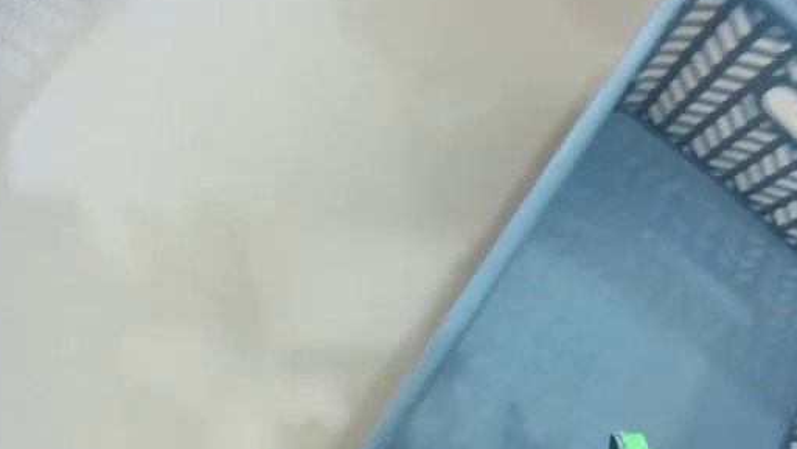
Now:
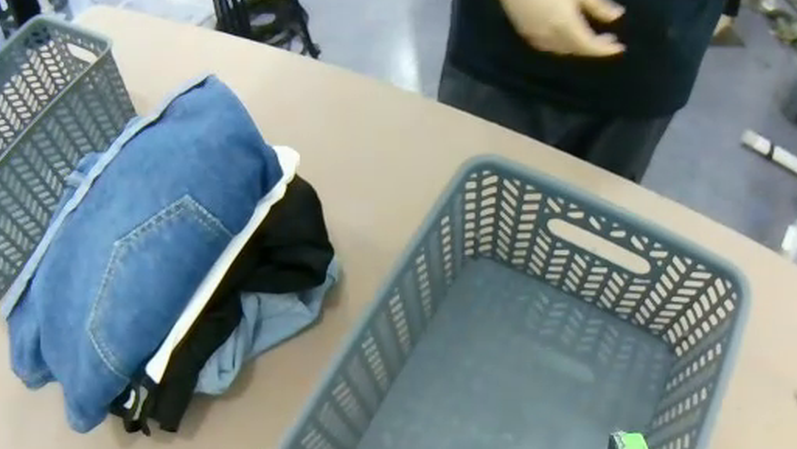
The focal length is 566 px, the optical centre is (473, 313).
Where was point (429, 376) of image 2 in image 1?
[536, 286]
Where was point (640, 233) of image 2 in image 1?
out of view
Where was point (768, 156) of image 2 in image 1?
hidden
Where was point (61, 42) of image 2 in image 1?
out of view
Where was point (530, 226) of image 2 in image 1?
[736, 86]
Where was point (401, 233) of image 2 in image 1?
[498, 49]
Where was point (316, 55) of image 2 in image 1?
out of view
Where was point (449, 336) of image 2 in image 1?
[570, 224]
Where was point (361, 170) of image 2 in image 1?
out of view
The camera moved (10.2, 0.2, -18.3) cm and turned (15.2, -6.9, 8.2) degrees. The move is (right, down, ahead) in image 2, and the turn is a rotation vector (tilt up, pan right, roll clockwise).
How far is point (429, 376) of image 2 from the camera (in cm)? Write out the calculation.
Same point in image 1: (536, 286)
Lens distortion: small
Corrected for the turn = (536, 286) rotated by (-15.2, 6.9, -8.2) degrees = (615, 425)
Disparity in x = 615 - 429 = 186 px
Pixels from centre = 615 - 473 = 142 px
Depth = (focal length * move right - pixels from centre * move ahead) / disparity = (566 * 10.2 - 142 * (-18.3)) / 186 = (5773.2 - (-2598.6)) / 186 = 8371.8 / 186 = 45.0 cm
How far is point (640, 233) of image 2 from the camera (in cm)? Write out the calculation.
Same point in image 1: out of view, so can't triangulate
Estimated depth ~ 38.2 cm
